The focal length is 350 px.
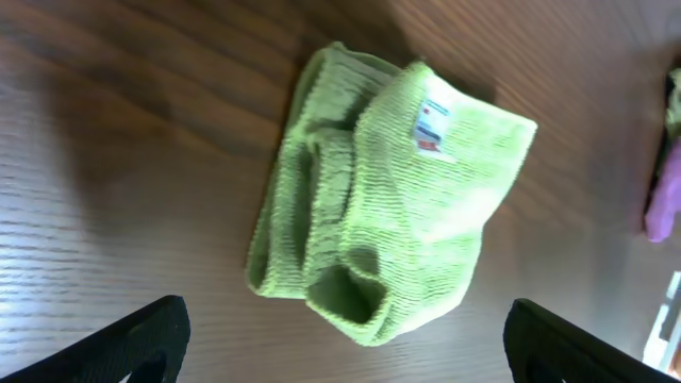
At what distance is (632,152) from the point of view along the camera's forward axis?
0.442 m

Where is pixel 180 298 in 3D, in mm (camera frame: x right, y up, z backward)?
(-44, -29, -93)

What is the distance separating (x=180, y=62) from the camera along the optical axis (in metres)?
0.129

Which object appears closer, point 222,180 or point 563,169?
point 222,180

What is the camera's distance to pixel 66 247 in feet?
0.404

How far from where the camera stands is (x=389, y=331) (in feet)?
0.540

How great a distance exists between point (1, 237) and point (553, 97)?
1.174 feet

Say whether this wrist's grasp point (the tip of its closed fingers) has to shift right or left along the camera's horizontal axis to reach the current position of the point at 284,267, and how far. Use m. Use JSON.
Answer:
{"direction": "left", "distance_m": 0.024}

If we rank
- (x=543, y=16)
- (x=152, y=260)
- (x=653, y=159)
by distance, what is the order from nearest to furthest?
(x=152, y=260) → (x=543, y=16) → (x=653, y=159)

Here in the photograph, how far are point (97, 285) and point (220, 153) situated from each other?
0.227ft

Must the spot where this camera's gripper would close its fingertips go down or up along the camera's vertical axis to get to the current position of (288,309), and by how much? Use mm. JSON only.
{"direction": "down", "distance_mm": 30}

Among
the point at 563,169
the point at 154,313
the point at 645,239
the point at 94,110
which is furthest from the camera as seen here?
the point at 645,239

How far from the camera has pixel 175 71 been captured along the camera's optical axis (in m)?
0.129

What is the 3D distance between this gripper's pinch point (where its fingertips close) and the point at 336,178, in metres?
0.060

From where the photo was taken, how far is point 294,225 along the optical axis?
0.154 metres

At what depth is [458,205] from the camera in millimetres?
187

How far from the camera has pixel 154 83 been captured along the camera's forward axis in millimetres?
126

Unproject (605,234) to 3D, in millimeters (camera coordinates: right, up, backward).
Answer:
(356, -57, -463)

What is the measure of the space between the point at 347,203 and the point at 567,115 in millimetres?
278

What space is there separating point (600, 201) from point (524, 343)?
1.424 ft

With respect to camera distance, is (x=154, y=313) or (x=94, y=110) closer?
(x=154, y=313)

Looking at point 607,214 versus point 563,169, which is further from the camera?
point 607,214

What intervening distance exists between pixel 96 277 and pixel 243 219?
0.060 metres

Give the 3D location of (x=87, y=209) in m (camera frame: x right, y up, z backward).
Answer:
(-0.093, -0.006, -0.124)

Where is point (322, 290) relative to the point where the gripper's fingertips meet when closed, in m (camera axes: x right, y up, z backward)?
(-0.008, -0.009, -0.053)

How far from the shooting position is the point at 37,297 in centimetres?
12.2
